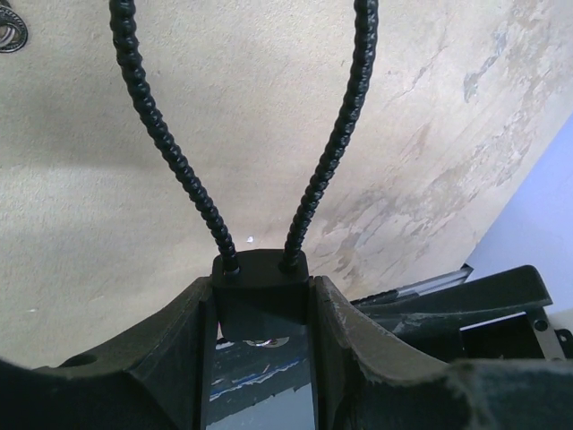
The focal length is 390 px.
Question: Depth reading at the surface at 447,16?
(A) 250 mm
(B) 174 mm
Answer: A

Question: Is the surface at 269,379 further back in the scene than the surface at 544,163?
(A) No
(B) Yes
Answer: A

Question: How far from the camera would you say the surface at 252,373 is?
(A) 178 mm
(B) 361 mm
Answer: B

